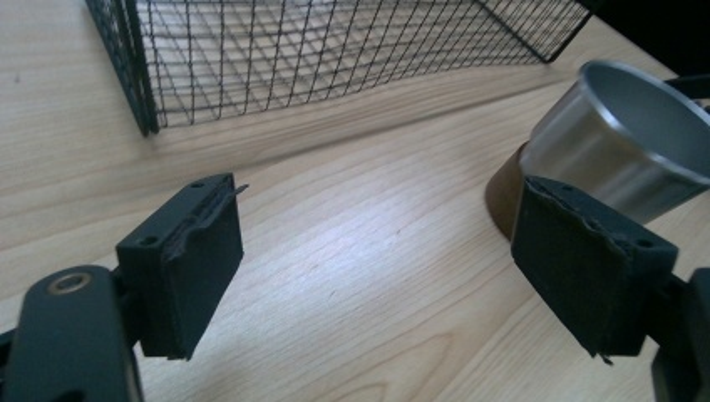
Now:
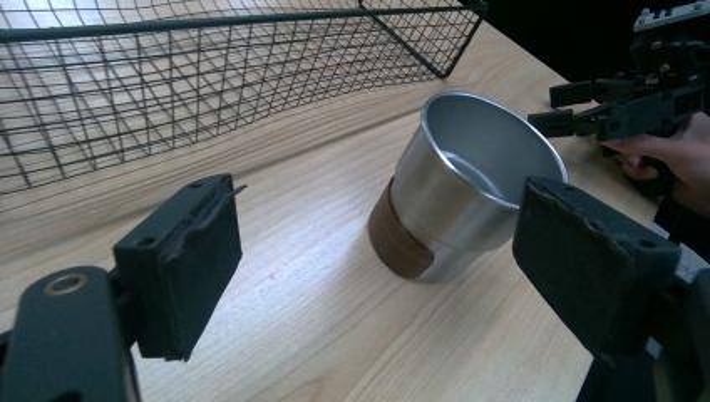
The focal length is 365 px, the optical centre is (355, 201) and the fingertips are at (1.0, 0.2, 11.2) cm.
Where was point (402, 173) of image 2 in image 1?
[545, 139]
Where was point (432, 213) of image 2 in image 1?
[578, 180]
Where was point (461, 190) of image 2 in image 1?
[622, 153]
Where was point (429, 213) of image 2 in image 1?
[575, 178]
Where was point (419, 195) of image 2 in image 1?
[564, 160]
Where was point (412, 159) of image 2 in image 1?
[562, 124]
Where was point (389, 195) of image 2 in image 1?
[517, 164]
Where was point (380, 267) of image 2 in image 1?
[500, 237]
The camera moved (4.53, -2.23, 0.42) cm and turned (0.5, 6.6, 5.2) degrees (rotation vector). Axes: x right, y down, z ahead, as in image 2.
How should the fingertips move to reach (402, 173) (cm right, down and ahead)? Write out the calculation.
Same point in image 1: (545, 139)
Lens distortion: small
With the camera's turn undone = (545, 139) rotated by (-0.5, -6.6, -5.2) degrees = (488, 131)
Disparity in x = 488 - 402 = 86 px
Pixels from centre = 488 - 355 = 133 px
Depth = (focal length × move right - pixels from centre × move ahead) / disparity = (365 × 4.53 - 133 × 0.42) / 86 = (1653.45 - 55.86) / 86 = 1597.59 / 86 = 18.6 cm
Right of the camera = (x - centre x) × depth / focal length = (402 - 355) × 18.6 / 365 = 2.4 cm
Down from the camera = (y - centre y) × depth / focal length = (173 - 201) × 18.6 / 365 = -1.4 cm
From the fingertips = (right, down, depth) - fingertips = (2.4, -1.4, 18.6) - (1.0, 0.2, 11.2) = (1.4, -1.6, 7.4) cm
Between the fingers? no
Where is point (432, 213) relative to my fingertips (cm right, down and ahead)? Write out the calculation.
Same point in image 1: (578, 180)
Lens distortion: small
With the camera's turn undone = (578, 180) rotated by (-0.5, -6.6, -5.2) degrees = (521, 167)
Disparity in x = 521 - 432 = 89 px
Pixels from centre = 521 - 355 = 166 px
Depth = (focal length × move right - pixels from centre × move ahead) / disparity = (365 × 4.53 - 166 × 0.42) / 89 = (1653.45 - 69.72) / 89 = 1583.73 / 89 = 17.8 cm
Right of the camera = (x - centre x) × depth / focal length = (432 - 355) × 17.8 / 365 = 3.8 cm
Down from the camera = (y - centre y) × depth / focal length = (213 - 201) × 17.8 / 365 = 0.6 cm
From the fingertips = (right, down, depth) - fingertips = (3.8, 0.6, 17.8) - (1.0, 0.2, 11.2) = (2.8, 0.4, 6.6) cm
Between the fingers? no
